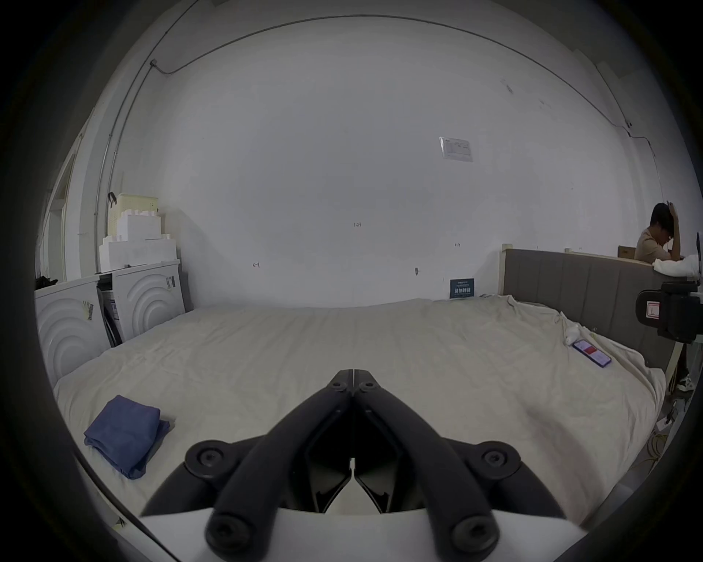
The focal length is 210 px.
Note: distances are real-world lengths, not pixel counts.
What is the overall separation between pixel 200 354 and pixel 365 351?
1.885 feet

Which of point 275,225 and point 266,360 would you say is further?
point 275,225

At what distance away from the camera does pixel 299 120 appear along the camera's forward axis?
1.046m

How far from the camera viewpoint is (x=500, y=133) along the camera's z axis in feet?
3.262

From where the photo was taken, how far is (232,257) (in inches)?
47.48

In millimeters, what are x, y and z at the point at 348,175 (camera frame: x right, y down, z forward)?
(-24, -620, 1109)

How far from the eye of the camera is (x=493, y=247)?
1.142 meters

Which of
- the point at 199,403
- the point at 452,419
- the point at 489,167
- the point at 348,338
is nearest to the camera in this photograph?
the point at 452,419

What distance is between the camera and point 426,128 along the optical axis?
1032 millimetres

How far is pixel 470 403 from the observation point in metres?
0.350

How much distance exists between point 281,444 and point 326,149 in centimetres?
134.5

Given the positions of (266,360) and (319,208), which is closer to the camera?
(266,360)

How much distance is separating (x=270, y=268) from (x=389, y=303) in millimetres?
753

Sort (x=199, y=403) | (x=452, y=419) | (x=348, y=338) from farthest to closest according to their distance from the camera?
(x=348, y=338) → (x=199, y=403) → (x=452, y=419)

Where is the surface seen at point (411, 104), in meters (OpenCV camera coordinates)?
(0.392, -1.166, 1.002)

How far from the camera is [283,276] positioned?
3.988 feet

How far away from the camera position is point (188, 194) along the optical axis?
44.86 inches

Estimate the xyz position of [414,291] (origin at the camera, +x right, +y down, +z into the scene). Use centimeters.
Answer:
(37.1, 6.0, 120.4)

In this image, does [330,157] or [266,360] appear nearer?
[266,360]

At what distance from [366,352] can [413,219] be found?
33.06 inches

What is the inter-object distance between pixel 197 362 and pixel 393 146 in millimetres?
1422

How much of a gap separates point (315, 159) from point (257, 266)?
74.3cm

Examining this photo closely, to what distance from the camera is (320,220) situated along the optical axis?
115.7 centimetres
